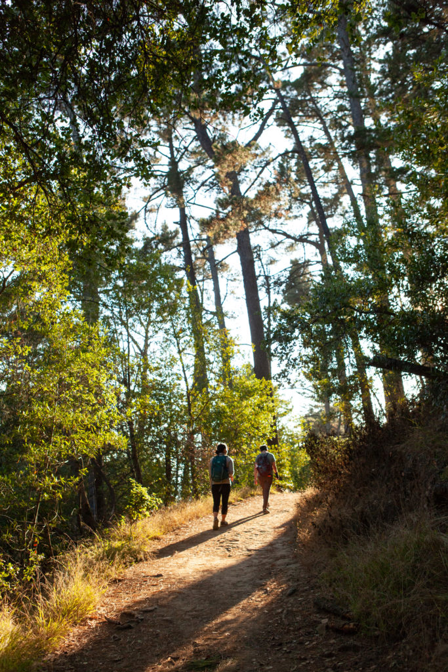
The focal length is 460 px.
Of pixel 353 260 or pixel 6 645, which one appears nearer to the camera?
pixel 6 645

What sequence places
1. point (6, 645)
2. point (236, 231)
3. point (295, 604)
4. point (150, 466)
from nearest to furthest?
point (6, 645) < point (295, 604) < point (150, 466) < point (236, 231)

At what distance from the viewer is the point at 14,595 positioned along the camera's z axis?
7.11 metres

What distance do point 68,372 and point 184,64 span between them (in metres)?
5.35

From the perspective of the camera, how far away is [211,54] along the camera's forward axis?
17.9 ft

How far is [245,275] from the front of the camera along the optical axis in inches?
776

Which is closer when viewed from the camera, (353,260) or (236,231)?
(353,260)

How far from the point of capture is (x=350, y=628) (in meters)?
4.22

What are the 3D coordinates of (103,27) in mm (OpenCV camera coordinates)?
(-1367, -3496, 5199)

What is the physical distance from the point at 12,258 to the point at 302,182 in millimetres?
14944

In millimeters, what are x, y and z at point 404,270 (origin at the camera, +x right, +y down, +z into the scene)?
(2834, -1025, 7211)

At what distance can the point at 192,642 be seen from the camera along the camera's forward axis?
4652 millimetres

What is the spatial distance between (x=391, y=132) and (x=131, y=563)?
29.2 feet

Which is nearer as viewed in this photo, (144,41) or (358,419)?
(144,41)

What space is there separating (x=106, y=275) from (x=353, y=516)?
1011cm

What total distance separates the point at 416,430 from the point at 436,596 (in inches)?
133

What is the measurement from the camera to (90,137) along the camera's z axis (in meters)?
5.91

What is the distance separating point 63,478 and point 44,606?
248 cm

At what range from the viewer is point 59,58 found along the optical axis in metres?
7.06

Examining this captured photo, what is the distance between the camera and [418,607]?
12.7ft

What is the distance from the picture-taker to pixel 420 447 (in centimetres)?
641

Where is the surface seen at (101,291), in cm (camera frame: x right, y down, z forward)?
(-384, -139, 1445)

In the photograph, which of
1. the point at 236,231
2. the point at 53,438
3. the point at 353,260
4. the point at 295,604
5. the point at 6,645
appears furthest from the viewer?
the point at 236,231
